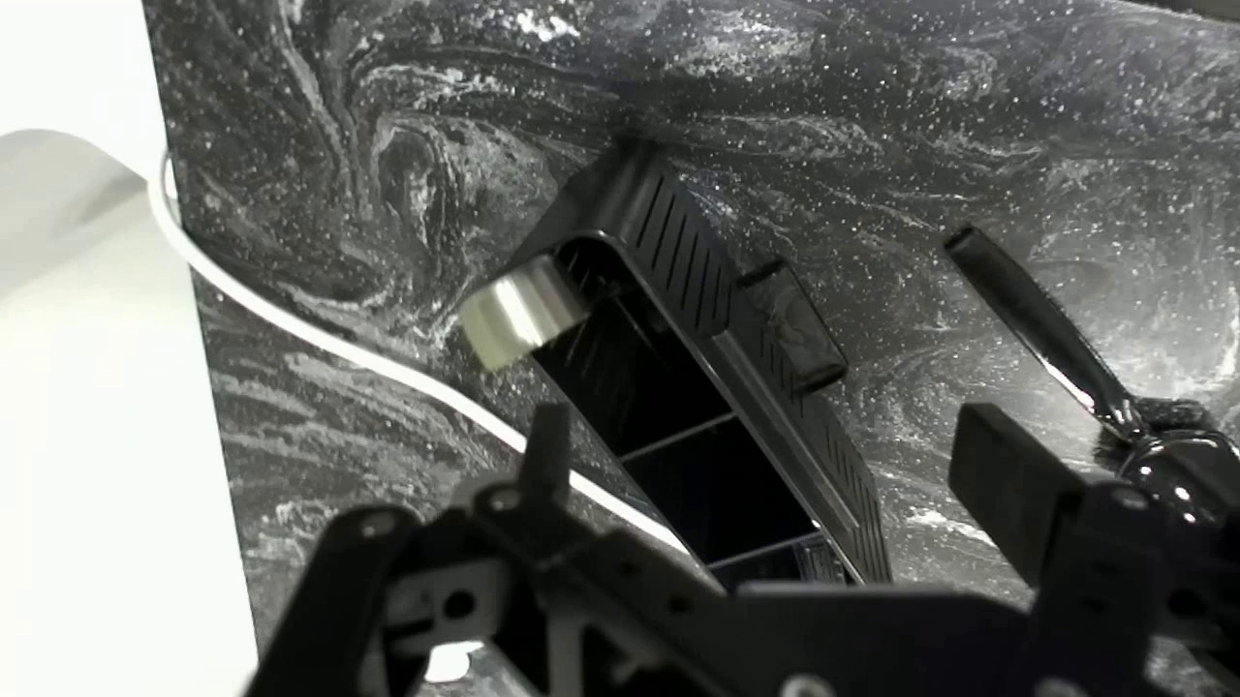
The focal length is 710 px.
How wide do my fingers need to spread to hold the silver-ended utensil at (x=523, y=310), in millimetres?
40 mm
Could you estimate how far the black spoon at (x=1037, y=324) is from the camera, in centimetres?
34.8 cm
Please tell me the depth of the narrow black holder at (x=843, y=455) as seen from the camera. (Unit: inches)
14.7 in
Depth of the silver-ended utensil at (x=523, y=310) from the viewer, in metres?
0.240 m
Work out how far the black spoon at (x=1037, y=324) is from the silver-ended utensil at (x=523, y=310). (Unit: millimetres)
259 mm
